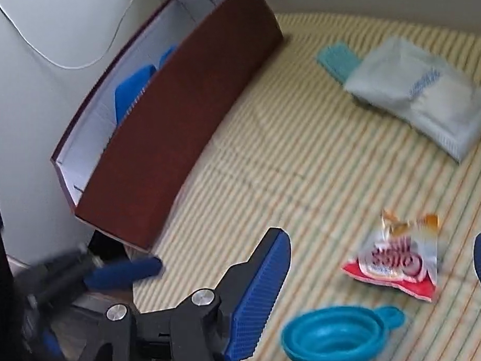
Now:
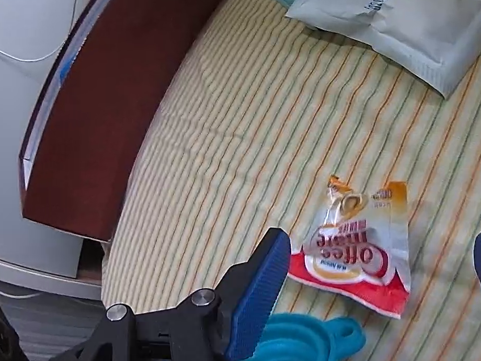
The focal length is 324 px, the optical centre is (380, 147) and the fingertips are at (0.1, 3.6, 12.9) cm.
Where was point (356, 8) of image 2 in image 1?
[400, 92]
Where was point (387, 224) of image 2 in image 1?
[424, 241]
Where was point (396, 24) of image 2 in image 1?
[429, 109]
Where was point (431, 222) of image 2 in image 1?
[449, 242]
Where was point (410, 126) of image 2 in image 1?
[435, 180]
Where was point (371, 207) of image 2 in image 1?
[416, 229]
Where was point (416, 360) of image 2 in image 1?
[438, 333]
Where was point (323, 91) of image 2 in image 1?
[371, 150]
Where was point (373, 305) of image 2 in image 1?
[412, 292]
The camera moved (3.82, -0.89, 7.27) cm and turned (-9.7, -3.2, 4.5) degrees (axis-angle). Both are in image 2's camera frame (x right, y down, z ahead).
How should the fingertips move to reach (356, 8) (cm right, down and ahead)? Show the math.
Match in image 1: (400, 92)
Lens distortion: significant, but it mostly cancels in the depth
Corrected for the turn = (400, 92) rotated by (9.7, 3.2, -4.5) degrees = (413, 31)
Shift in x = 413 - 356 = 57 px
Pixels from centre = 413 - 380 = 33 px
Depth = (focal length * move right - pixels from centre * move ahead) / shift = (324 * 3.82 - 33 * 7.27) / 57 = (1237.68 - 239.91) / 57 = 997.77 / 57 = 17.5 cm
Right of the camera ≈ -1.4 cm
Down from the camera ≈ -8.1 cm
Offset = (right, down, depth) - fingertips = (-1.4, -8.1, 17.5) - (0.1, 3.6, 12.9) = (-1.5, -11.7, 4.6) cm
Between the fingers? no
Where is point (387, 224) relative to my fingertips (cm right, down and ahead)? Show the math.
Match in image 1: (424, 241)
Lens distortion: small
Corrected for the turn = (424, 241) rotated by (9.7, 3.2, -4.5) degrees = (446, 180)
Shift in x = 446 - 387 = 59 px
Pixels from centre = 446 - 380 = 66 px
Depth = (focal length * move right - pixels from centre * move ahead) / shift = (324 * 3.82 - 66 * 7.27) / 59 = (1237.68 - 479.82) / 59 = 757.86 / 59 = 12.8 cm
Right of the camera = (x - centre x) * depth / focal length = (387 - 380) * 12.8 / 324 = 0.3 cm
Down from the camera = (y - centre y) * depth / focal length = (224 - 147) * 12.8 / 324 = 3.0 cm
Offset = (right, down, depth) - fingertips = (0.3, 3.0, 12.8) - (0.1, 3.6, 12.9) = (0.2, -0.6, -0.1) cm
Between the fingers? yes
